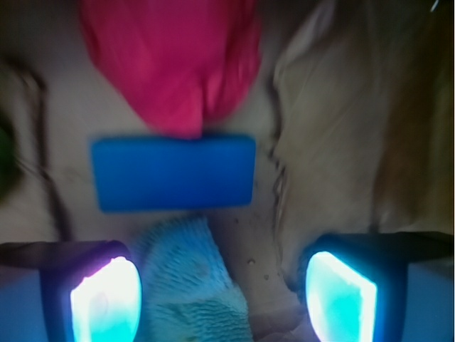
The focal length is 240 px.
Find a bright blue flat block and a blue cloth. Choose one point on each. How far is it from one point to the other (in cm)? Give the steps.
Bright blue flat block: at (174, 173), depth ≈ 9.0 cm
Blue cloth: at (188, 278), depth ≈ 9.0 cm
Gap in the image plane ≈ 4.1 cm
Depth gap = 9.0 − 9.0 = 0.0 cm
Distance = √(gap in the image plane² + depth gap²) = √(4.1² + 0.0²) = 4.1 cm
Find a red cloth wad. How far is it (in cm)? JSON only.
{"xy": [174, 60], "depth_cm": 6.1}
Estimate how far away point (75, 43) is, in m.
0.089
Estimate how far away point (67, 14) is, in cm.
8.5
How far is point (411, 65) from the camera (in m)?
0.104
